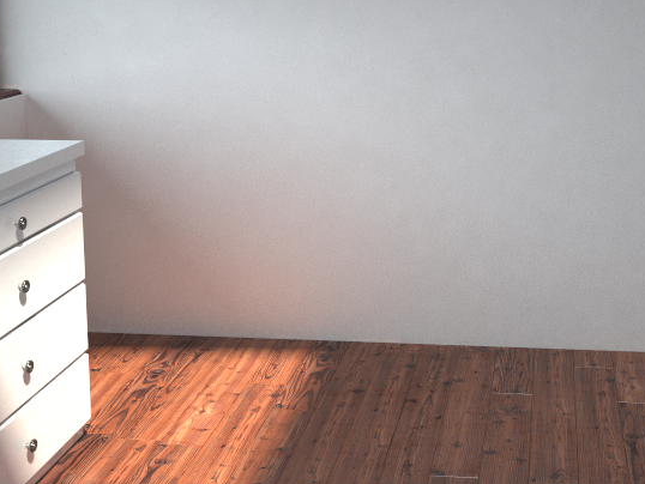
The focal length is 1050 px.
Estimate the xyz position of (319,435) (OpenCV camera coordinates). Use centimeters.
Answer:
(0, 56, 325)

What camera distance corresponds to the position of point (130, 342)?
4.05 metres

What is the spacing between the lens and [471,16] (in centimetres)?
354

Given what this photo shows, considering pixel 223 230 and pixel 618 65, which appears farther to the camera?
pixel 223 230

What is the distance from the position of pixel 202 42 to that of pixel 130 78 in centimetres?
31

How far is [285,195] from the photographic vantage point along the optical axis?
12.7ft

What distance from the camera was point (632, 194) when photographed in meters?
3.59

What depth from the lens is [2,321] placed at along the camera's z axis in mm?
2750

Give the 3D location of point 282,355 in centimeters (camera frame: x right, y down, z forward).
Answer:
(-14, 39, 386)

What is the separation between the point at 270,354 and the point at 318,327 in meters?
0.21

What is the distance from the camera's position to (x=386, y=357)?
3792 millimetres

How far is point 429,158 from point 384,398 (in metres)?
0.84

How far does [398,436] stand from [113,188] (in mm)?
1486

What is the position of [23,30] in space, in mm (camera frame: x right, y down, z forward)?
(-1101, -781, 3911)

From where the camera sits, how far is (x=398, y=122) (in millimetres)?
3697

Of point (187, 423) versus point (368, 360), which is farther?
point (368, 360)

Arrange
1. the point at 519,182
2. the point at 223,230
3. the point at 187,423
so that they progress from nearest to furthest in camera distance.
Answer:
the point at 187,423 → the point at 519,182 → the point at 223,230

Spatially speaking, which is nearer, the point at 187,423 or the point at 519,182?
the point at 187,423

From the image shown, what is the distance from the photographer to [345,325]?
12.9ft

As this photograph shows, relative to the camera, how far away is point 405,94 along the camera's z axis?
3.67m

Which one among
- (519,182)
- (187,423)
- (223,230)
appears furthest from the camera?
(223,230)

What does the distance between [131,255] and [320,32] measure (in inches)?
43.7

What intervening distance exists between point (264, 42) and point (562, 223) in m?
1.24
